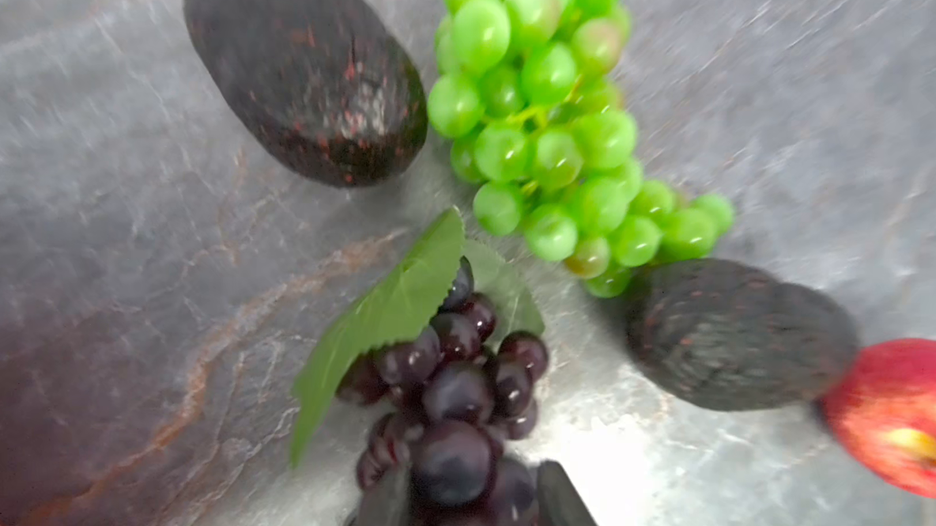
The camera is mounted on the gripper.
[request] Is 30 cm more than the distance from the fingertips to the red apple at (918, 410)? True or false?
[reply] true
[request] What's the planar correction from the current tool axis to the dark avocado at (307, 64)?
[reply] 4.4 cm to the left and 8.6 cm up
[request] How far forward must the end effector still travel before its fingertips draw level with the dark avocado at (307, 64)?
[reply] 6.5 cm
